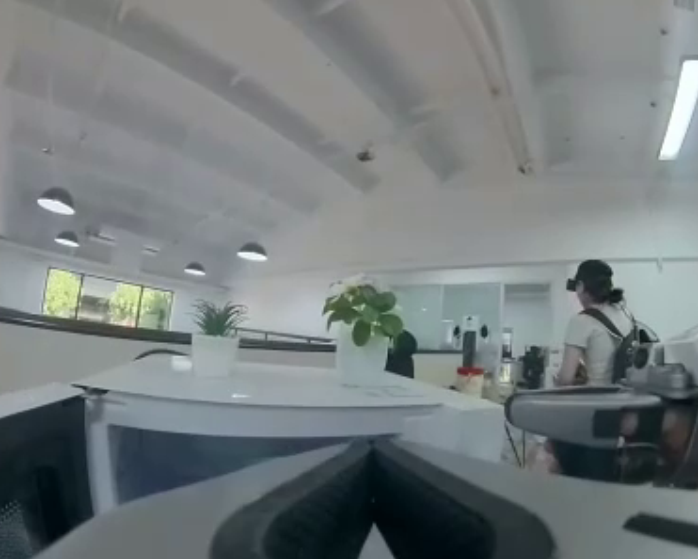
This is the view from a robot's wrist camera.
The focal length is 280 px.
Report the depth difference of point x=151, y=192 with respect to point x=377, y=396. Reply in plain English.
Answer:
3.9 m farther.
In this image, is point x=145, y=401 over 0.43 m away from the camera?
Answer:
No
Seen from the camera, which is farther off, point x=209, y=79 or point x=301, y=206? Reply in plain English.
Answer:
The more distant is point x=301, y=206.
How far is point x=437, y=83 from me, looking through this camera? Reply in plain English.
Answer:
Maybe 2.5 m.
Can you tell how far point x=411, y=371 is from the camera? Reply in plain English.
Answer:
Its depth is about 1.7 m.
